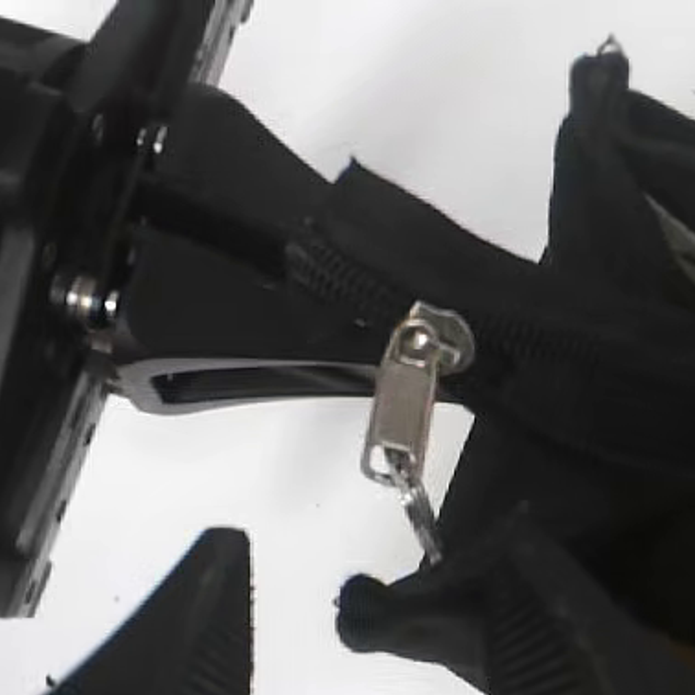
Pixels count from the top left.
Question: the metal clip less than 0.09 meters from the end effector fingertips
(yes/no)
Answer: Yes

